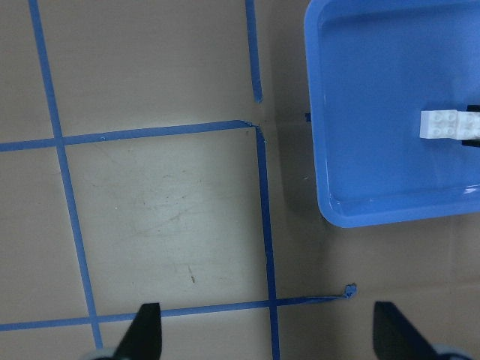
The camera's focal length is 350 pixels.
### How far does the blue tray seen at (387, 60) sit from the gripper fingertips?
I estimate 35.0 centimetres.

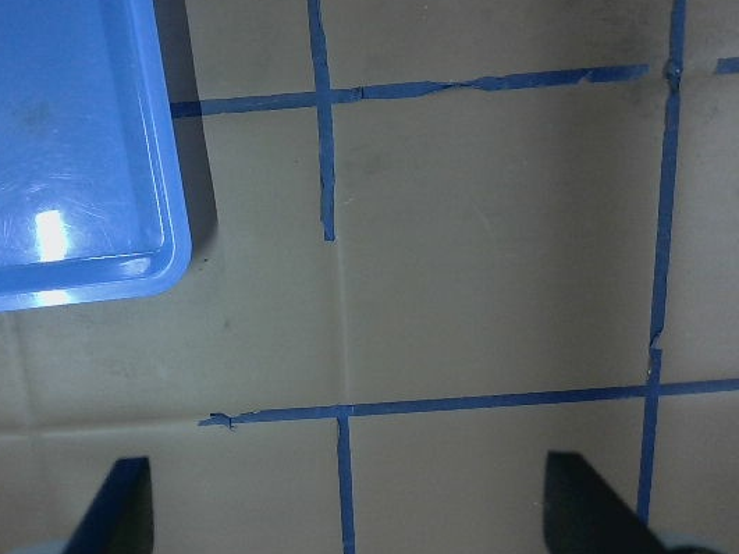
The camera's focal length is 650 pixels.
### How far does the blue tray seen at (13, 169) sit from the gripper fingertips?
I estimate 38.0 centimetres.

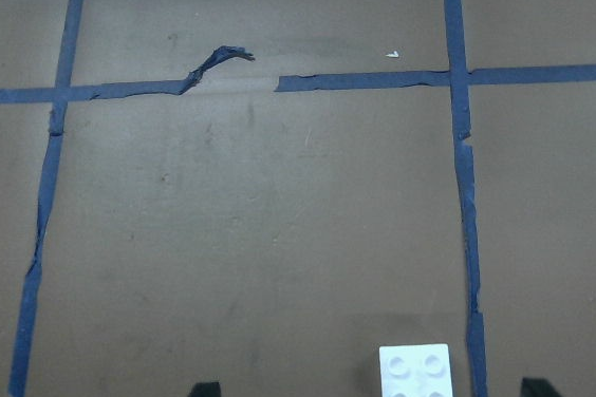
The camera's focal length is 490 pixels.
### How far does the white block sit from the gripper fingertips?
I estimate 7.1 centimetres.

